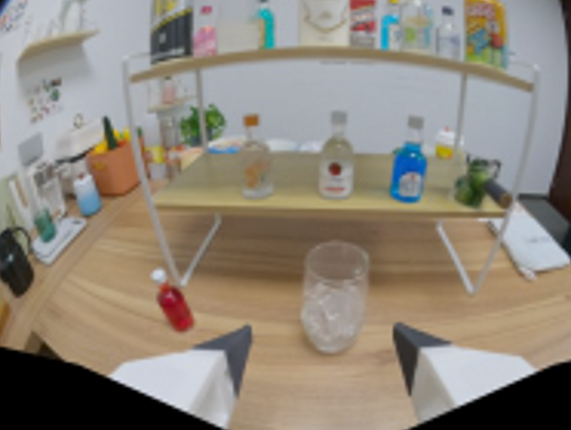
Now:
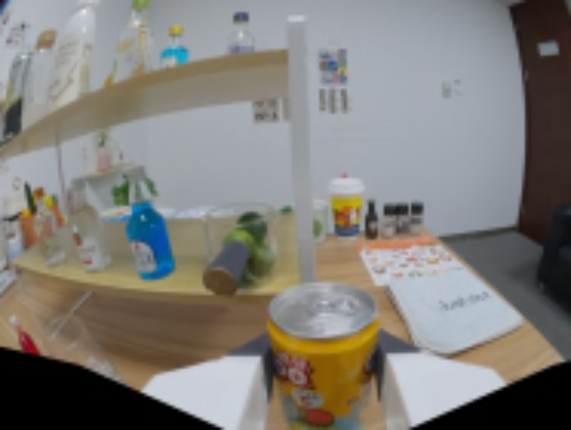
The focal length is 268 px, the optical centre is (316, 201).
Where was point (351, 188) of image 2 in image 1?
[455, 141]
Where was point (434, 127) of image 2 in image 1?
[488, 89]
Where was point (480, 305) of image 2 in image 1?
[546, 244]
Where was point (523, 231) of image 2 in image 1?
[552, 203]
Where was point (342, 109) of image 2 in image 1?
hidden
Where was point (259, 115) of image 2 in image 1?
hidden
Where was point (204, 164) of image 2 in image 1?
[267, 99]
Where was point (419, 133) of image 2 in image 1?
[474, 92]
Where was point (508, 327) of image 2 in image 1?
[562, 262]
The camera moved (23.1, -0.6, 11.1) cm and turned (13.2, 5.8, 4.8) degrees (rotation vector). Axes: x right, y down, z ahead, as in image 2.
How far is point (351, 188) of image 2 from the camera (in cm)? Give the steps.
Match in image 1: (455, 141)
Lens distortion: too large to triangulate
Depth ~ 62.2 cm
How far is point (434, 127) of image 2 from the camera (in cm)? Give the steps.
Match in image 1: (488, 89)
Lens distortion: too large to triangulate
Depth ~ 199.7 cm
